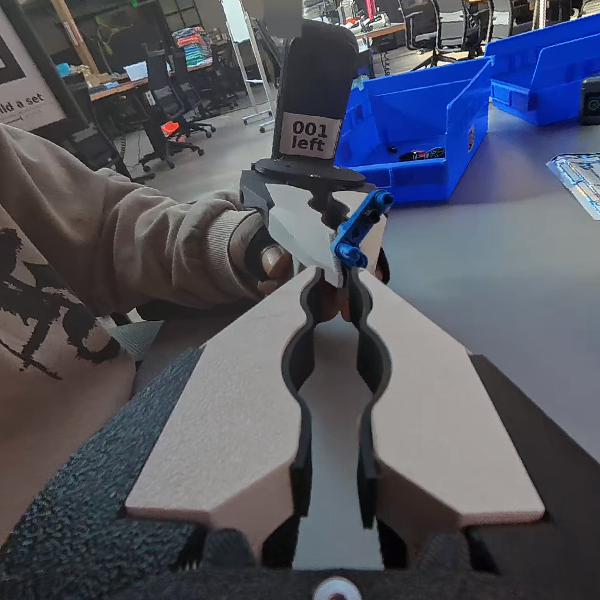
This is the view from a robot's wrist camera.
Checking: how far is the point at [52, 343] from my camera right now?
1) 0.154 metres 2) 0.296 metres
2
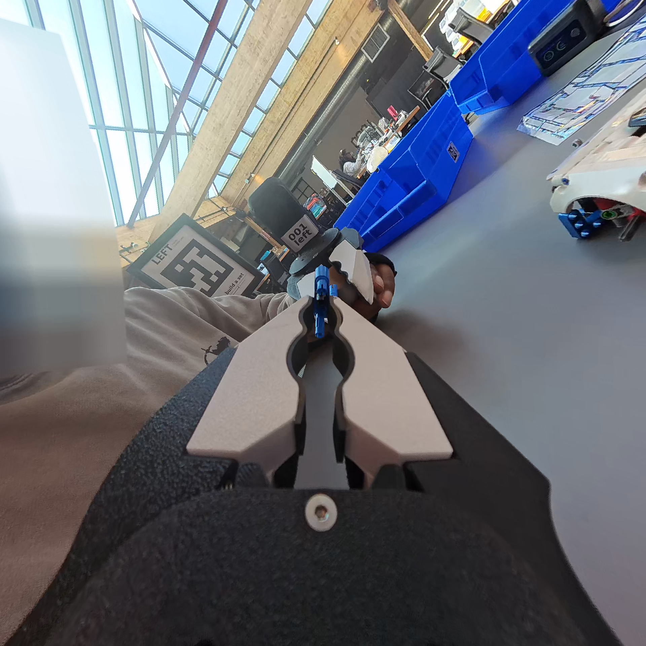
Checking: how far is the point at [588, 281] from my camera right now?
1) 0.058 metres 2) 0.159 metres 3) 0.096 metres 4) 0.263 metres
2
